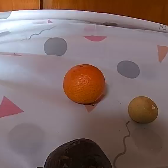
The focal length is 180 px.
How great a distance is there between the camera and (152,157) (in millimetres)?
133

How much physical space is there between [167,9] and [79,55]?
0.289 metres

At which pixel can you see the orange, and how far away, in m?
[83,83], 0.163 m

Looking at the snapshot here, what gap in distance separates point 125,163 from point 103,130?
0.036m

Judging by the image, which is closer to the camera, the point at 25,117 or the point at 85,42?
the point at 25,117

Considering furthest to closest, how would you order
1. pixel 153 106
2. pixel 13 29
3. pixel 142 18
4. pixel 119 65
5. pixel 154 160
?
1. pixel 142 18
2. pixel 13 29
3. pixel 119 65
4. pixel 153 106
5. pixel 154 160

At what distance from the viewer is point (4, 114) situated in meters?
0.151

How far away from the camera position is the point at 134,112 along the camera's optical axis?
0.160 meters

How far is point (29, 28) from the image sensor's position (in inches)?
13.02

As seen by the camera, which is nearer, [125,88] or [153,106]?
[153,106]

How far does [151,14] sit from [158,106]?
0.289m

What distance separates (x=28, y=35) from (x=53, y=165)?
26.0 centimetres

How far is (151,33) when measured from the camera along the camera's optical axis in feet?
1.186

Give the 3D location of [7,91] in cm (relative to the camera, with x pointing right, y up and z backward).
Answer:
(-7.8, -0.6, -17.6)

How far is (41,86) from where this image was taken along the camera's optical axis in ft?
0.624

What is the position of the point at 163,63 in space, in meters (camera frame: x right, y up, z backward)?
(0.121, 0.036, -0.264)

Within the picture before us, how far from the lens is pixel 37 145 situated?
0.425ft

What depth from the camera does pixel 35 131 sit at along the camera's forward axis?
14.0cm
